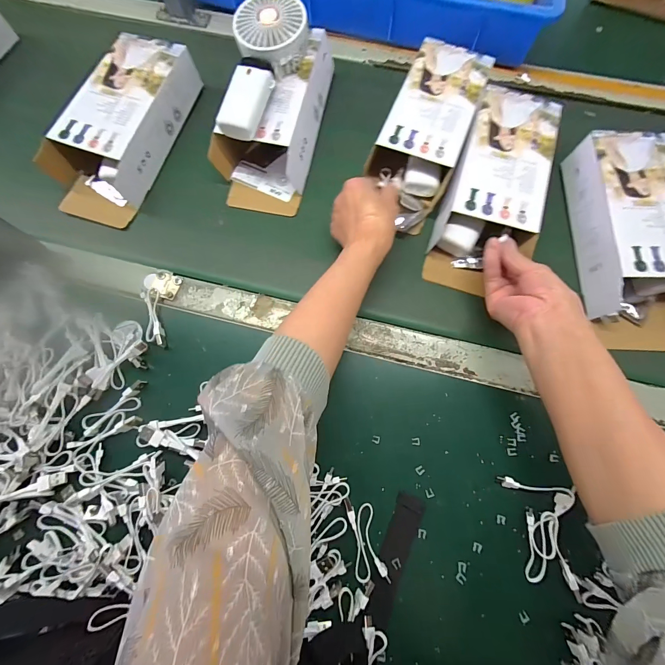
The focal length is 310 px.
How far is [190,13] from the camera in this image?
0.491 meters

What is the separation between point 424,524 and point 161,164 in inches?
21.33

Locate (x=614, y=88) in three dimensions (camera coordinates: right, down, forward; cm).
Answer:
(40.9, -35.3, 45.5)

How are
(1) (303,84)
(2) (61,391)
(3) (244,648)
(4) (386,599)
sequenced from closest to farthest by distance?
(3) (244,648), (4) (386,599), (2) (61,391), (1) (303,84)

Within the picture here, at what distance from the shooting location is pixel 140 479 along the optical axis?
0.307 m

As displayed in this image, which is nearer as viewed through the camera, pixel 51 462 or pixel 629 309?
pixel 51 462

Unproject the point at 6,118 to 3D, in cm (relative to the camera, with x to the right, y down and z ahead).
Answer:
(-50.7, -33.2, 48.9)

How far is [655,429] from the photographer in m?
0.237

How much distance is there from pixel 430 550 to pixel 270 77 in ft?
1.782

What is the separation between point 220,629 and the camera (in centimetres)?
13.2

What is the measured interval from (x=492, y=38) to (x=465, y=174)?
24.2 cm

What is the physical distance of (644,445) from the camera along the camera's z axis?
227mm

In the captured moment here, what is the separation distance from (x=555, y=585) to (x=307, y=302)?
13.62 inches

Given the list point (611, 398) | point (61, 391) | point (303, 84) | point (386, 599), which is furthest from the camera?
point (303, 84)

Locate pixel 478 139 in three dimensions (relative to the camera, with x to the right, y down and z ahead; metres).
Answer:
(0.175, -0.233, 0.378)

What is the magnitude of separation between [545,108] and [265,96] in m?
0.343

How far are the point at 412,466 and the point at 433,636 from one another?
5.72 inches

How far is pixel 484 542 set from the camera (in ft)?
1.001

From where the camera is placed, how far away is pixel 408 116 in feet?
1.272

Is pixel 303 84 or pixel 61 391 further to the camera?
pixel 303 84

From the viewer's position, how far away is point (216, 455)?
18.9 centimetres

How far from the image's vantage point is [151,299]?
366 millimetres
